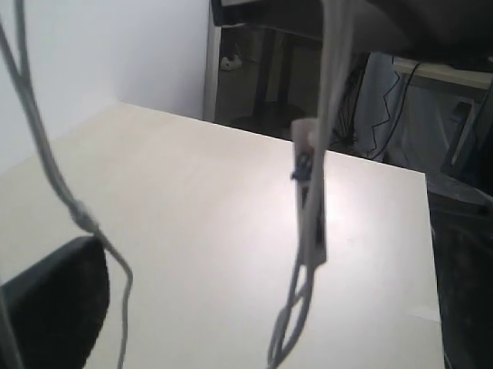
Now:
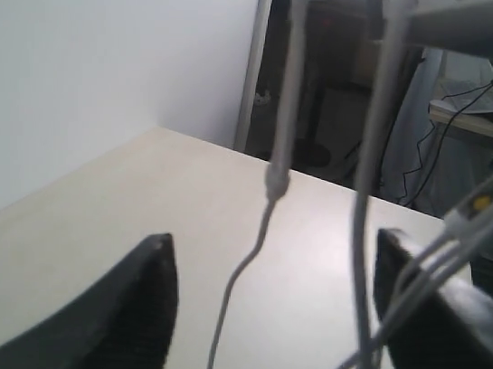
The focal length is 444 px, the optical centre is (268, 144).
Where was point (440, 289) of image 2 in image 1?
on the gripper
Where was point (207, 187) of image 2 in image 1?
[172, 159]
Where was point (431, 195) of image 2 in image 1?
[402, 146]
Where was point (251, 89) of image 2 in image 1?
[214, 57]
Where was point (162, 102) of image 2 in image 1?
[119, 77]
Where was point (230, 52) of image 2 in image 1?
[186, 20]
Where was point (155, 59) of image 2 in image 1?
[105, 33]
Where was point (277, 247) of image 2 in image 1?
[243, 210]
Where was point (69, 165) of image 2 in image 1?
[28, 149]
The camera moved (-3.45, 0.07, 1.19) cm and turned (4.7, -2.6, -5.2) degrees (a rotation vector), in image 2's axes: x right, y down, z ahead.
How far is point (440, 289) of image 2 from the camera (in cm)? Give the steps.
Same point in image 1: it moves with the camera, so can't triangulate
Depth by eye ≈ 8.5 cm
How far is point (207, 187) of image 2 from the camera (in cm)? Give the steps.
Same point in image 1: (172, 159)
Lens distortion: small
With the camera's turn undone = (172, 159) rotated by (-4.7, 2.6, 5.2) degrees = (190, 187)
Disparity in x = 190 - 207 = -17 px
Pixels from centre = 190 - 268 = -78 px
Depth = (focal length * move right - pixels from centre * move ahead) / disparity = (444 * (-3.45) - (-78) * 1.19) / (-17) = (-1531.8 - (-92.82)) / (-17) = -1438.98 / (-17) = 84.6 cm
